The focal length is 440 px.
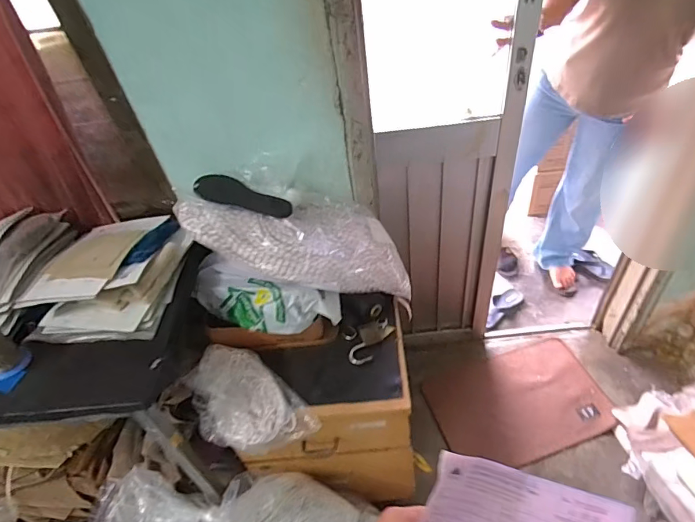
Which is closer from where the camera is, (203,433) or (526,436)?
(203,433)

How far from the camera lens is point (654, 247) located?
1.26 m

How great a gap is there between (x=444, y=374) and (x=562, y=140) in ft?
3.28

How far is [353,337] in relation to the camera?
97.6 centimetres

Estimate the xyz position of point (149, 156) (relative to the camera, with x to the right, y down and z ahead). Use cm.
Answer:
(-46.3, -24.0, 108.8)

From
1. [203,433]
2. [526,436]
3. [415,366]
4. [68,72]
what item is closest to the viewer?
[203,433]

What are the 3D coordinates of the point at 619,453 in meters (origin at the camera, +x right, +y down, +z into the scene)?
(0.796, 0.564, 1.210)

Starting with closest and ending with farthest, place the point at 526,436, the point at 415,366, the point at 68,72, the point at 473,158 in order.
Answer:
the point at 68,72, the point at 473,158, the point at 526,436, the point at 415,366

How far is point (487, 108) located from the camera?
1029 mm

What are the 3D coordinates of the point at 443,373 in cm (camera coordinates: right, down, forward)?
(32.9, 38.7, 146.2)

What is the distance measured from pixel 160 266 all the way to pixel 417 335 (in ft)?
2.98

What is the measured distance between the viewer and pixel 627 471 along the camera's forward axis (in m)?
1.15

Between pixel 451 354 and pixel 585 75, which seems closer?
pixel 585 75

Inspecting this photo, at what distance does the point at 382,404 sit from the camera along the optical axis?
85.3 cm

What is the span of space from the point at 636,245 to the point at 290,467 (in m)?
1.16

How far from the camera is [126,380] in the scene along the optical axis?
2.989 ft

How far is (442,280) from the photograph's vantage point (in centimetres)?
141.5

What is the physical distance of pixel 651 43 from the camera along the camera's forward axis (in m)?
1.09

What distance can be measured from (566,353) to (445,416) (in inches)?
18.88

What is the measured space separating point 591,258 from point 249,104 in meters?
1.46

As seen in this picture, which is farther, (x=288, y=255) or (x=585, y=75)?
(x=585, y=75)

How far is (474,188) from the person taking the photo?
1187 millimetres

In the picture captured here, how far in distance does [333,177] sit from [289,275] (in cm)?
24.8
